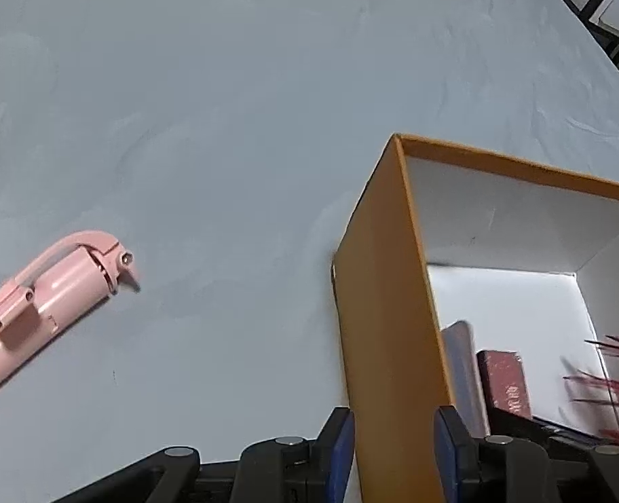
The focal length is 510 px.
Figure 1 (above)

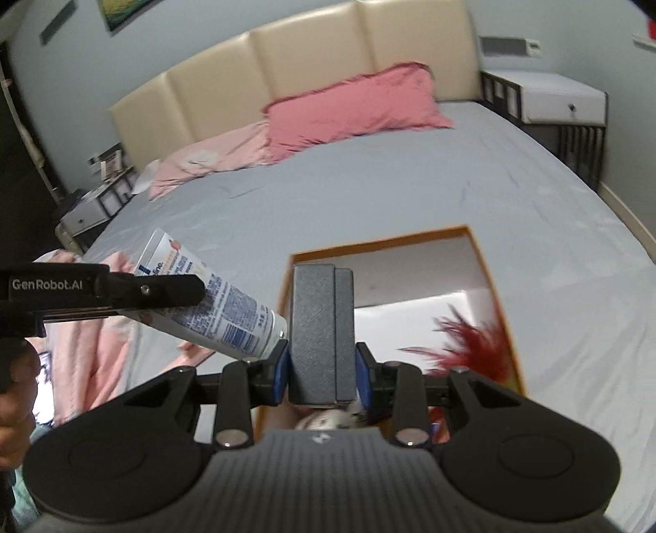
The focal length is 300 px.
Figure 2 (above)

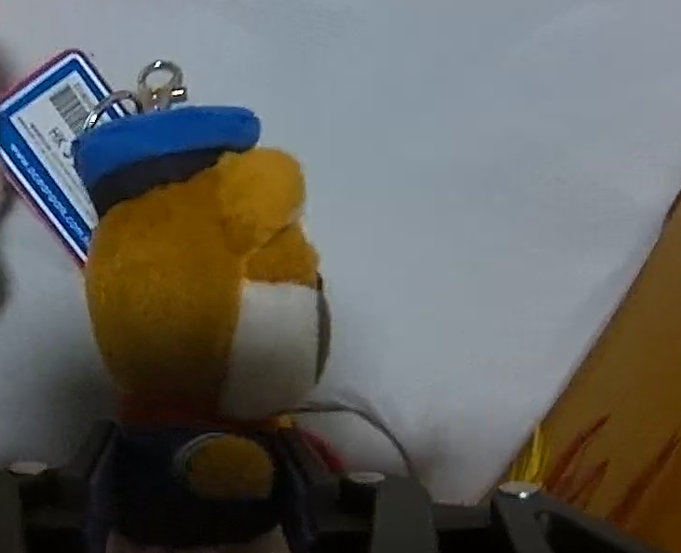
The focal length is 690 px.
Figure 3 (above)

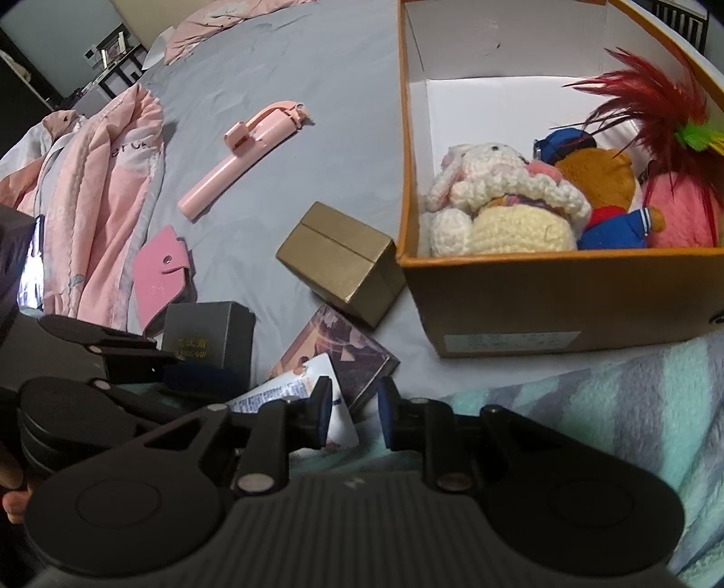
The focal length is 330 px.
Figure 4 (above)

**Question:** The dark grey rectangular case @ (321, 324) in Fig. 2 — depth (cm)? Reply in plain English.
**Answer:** 13.9 centimetres.

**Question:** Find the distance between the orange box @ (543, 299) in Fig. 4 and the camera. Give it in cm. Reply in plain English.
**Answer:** Roughly 11.3 centimetres.

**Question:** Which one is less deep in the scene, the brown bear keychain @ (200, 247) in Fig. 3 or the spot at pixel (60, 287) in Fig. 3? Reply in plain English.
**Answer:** The brown bear keychain @ (200, 247) in Fig. 3 is in front.

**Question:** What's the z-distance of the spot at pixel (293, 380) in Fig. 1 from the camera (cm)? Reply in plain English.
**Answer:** Somewhere near 29.9 centimetres.

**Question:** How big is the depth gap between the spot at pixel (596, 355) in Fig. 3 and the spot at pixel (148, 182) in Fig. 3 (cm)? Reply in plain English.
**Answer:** Just about 9.6 centimetres.

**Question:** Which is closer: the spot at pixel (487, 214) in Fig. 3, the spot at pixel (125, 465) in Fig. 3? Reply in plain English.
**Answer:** It's the spot at pixel (125, 465) in Fig. 3.

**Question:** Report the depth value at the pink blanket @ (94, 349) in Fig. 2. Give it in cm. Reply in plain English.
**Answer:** Depth: 46.0 centimetres.

